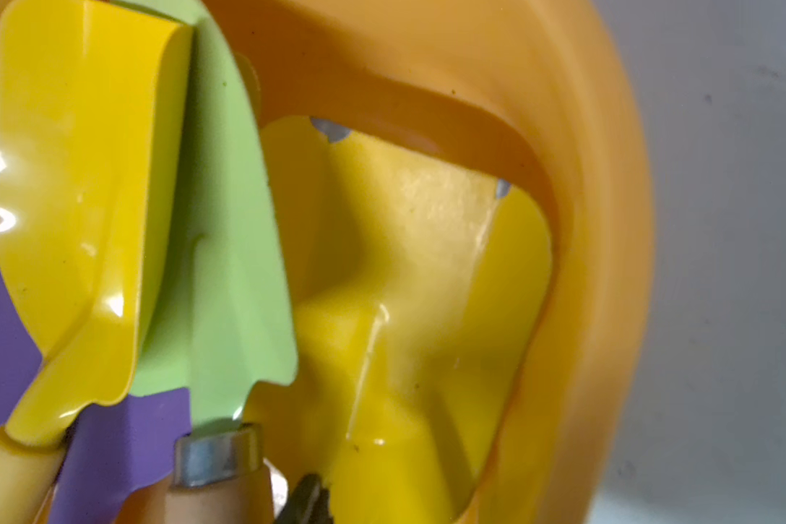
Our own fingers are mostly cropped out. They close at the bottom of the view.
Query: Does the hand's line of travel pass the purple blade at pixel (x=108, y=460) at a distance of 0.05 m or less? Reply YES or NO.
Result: NO
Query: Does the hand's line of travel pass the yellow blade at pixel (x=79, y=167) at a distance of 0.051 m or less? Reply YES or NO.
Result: NO
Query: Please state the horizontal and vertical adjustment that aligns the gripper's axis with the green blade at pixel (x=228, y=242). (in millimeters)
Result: left 40 mm, up 38 mm
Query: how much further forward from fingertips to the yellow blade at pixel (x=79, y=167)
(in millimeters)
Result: about 39 mm
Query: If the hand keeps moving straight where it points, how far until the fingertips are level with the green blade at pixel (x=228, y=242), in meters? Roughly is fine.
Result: about 0.03 m
